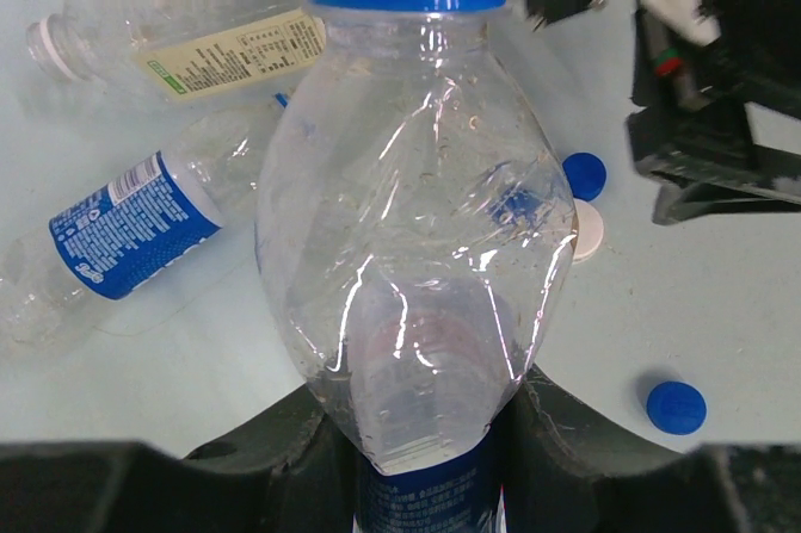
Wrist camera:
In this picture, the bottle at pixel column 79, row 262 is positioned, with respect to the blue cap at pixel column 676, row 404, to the left.
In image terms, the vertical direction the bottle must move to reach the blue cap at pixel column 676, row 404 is down.
